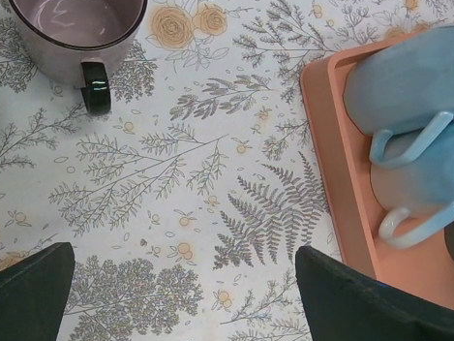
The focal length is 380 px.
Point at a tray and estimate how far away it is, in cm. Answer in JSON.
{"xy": [423, 270], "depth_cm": 40.6}
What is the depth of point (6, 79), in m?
0.30
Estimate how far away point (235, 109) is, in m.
0.36
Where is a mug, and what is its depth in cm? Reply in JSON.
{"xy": [430, 79], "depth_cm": 29.6}
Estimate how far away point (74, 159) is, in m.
0.32
